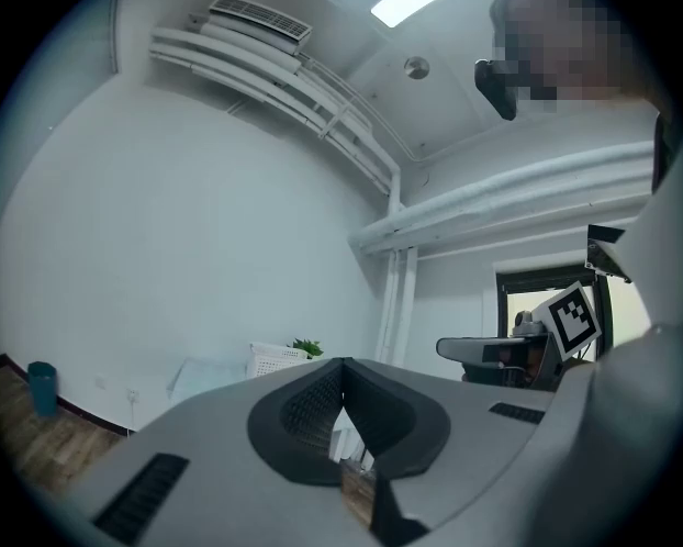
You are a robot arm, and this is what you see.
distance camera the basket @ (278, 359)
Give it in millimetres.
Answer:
About 704 millimetres.
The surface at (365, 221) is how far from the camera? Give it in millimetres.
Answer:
Around 1888 millimetres.
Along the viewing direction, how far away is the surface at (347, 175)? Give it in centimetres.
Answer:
I'd say 181.9 centimetres.
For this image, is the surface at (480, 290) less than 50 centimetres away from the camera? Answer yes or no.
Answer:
no
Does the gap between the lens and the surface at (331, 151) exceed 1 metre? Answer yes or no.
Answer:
yes
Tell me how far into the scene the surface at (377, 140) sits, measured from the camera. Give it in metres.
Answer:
Its depth is about 1.661 metres.
